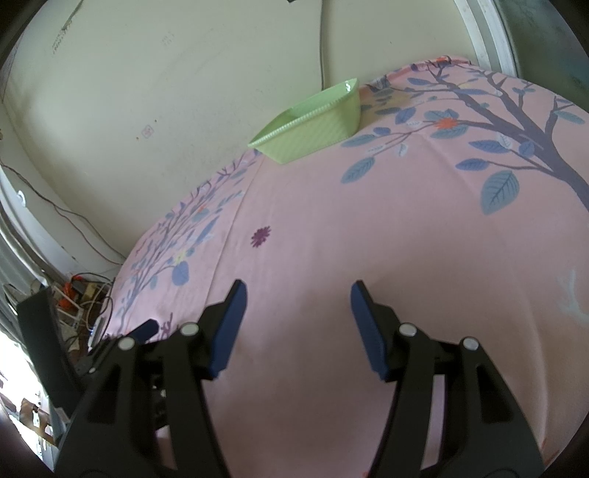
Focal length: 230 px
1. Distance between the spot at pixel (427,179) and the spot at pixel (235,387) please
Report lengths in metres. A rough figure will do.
approximately 0.21 m
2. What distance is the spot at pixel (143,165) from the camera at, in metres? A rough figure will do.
approximately 0.48 m
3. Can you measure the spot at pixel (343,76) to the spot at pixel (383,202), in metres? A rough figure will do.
approximately 0.34 m
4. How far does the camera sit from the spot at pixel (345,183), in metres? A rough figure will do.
approximately 0.21 m
